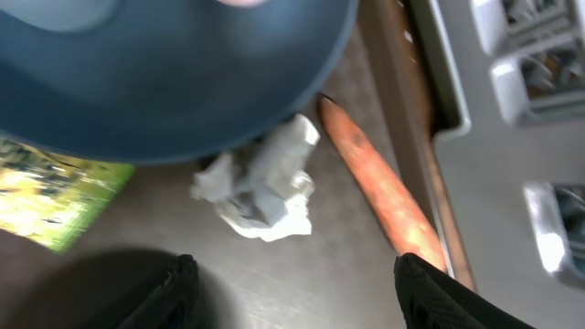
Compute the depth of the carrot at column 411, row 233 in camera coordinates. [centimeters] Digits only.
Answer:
18.4
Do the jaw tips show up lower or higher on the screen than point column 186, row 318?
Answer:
higher
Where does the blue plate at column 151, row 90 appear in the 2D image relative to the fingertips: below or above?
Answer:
above
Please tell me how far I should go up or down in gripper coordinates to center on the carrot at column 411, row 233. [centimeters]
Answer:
down 4.7
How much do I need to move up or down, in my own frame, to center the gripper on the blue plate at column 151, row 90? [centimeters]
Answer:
up 3.9
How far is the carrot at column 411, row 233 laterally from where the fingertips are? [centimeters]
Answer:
right 7.4
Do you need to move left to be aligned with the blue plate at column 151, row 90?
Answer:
yes
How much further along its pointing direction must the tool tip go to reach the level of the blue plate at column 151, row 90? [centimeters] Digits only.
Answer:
8.8
